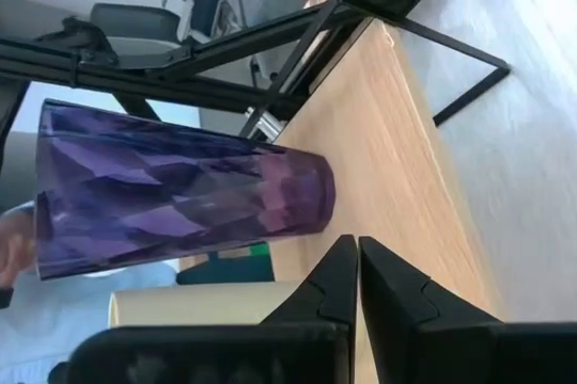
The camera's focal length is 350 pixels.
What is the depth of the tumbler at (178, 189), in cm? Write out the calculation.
Actual size ≈ 15.7 cm
Opposite edges: (39, 189), (334, 189)
Size in pixels = 334 - 39 = 295 px
Distance from the camera = focal length × actual size / size in pixels = 350 × 15.7 / 295 = 18.6 cm
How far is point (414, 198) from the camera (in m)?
0.183
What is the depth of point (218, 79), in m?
0.439
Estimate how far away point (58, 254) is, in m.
0.156
